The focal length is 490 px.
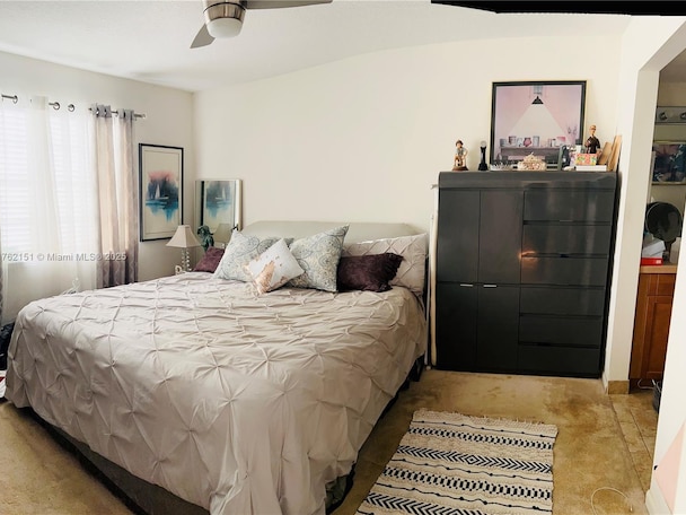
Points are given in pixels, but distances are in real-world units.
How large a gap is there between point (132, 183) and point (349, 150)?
2.02 m

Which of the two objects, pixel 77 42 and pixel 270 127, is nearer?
pixel 77 42

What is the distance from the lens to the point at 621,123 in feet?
11.1

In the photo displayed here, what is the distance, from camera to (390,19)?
322 cm

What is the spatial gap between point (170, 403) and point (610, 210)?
299cm

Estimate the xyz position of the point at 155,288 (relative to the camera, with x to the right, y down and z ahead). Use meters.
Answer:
(-1.31, 0.22, 3.41)

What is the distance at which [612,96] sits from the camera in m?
3.58

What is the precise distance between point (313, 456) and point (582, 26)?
10.6 feet

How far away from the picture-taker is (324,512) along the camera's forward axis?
73.7 inches

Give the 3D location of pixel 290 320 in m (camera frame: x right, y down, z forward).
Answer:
(-0.28, 0.34, 2.63)

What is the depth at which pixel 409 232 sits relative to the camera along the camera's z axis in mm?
4023

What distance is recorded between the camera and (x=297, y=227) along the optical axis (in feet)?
14.4

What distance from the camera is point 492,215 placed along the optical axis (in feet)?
11.5

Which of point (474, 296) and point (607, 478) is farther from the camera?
point (474, 296)

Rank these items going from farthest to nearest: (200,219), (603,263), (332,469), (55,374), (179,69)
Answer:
(200,219), (179,69), (603,263), (55,374), (332,469)

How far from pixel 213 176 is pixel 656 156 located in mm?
3980

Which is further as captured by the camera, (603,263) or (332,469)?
(603,263)

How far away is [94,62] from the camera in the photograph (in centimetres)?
398

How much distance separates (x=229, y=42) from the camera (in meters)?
3.55

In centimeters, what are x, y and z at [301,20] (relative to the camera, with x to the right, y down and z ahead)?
(-26, -152, 314)

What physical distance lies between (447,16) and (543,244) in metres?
1.67

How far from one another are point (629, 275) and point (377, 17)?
2.34 metres

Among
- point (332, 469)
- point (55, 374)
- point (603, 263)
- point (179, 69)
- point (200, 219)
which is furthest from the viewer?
point (200, 219)
